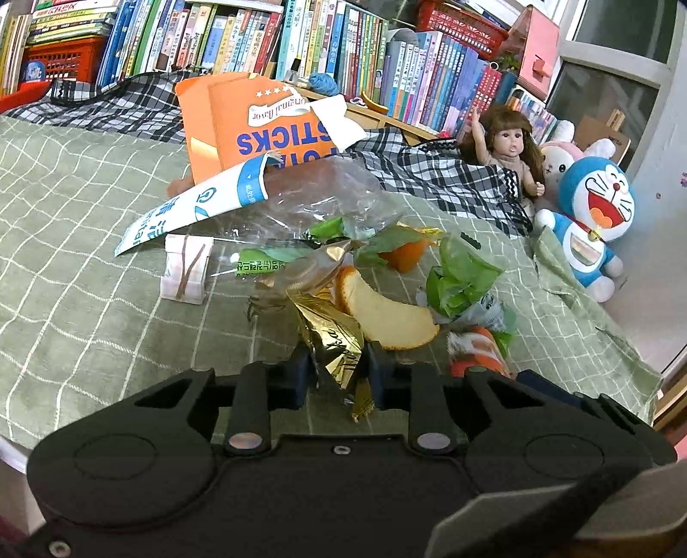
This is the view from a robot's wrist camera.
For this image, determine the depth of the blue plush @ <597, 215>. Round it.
16 in
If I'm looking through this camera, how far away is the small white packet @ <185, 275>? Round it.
6 in
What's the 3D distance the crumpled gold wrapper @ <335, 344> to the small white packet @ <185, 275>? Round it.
4 in
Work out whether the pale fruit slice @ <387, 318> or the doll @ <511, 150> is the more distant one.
The doll
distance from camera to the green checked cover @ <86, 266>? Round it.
6 in
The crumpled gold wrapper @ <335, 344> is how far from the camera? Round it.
5 in
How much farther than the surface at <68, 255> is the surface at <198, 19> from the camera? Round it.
11 in
